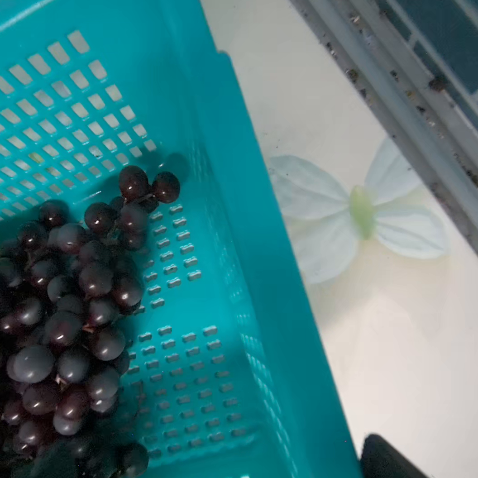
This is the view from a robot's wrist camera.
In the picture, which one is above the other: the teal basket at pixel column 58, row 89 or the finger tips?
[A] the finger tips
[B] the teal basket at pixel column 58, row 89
[B] the teal basket at pixel column 58, row 89
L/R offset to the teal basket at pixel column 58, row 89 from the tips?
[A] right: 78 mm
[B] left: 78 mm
[B] left: 78 mm
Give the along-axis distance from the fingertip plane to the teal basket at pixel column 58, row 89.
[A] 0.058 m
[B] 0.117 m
[B] 0.117 m
